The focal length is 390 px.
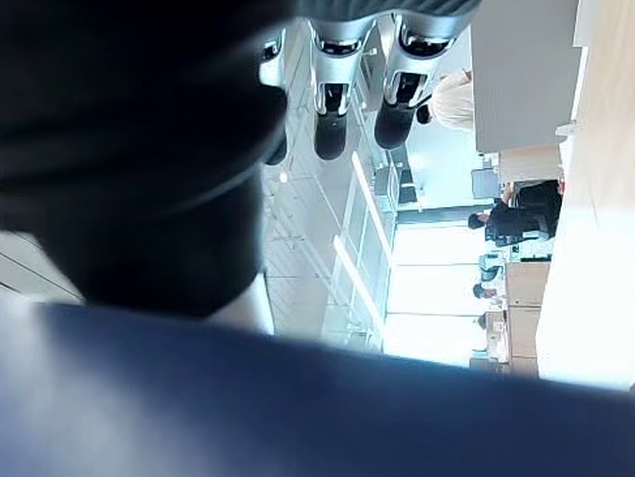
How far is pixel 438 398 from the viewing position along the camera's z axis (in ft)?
0.201

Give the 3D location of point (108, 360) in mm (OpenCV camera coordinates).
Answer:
(-28, 16, 50)

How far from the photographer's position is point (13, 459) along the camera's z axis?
0.138 feet

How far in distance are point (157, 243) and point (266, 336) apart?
0.067 feet

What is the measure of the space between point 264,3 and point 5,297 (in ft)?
0.278

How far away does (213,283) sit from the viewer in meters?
0.062

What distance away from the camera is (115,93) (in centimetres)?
4.6

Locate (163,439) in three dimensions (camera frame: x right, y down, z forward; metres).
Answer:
(-0.017, 0.023, 0.043)

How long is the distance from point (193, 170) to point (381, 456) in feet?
0.157

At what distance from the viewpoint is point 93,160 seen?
47mm

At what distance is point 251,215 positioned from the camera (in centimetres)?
6.1

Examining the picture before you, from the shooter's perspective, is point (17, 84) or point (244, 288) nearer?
point (17, 84)

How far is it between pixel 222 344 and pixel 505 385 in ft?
0.142

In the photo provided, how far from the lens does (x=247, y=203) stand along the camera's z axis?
0.195 feet

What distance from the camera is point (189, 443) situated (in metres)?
0.042
